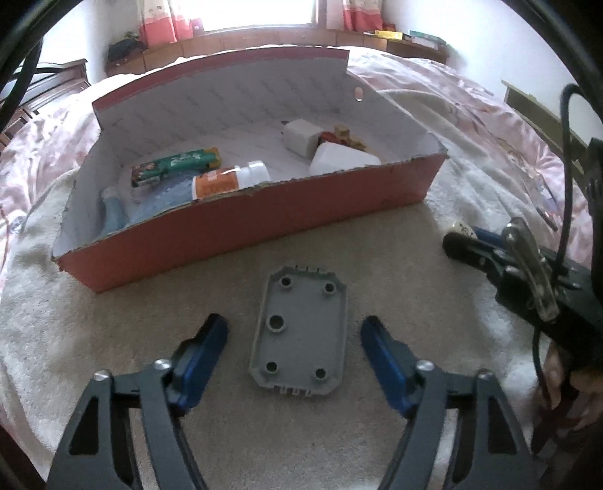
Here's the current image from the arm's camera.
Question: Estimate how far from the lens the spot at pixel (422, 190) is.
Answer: Approx. 15.7 cm.

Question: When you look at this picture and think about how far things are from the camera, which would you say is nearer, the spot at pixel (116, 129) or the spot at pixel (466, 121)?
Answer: The spot at pixel (116, 129).

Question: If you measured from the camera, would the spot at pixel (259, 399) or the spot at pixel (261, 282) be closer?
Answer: The spot at pixel (259, 399).

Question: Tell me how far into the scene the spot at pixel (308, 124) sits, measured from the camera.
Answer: Approx. 17.7 cm.

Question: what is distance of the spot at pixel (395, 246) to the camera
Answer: Approx. 14.4 cm.

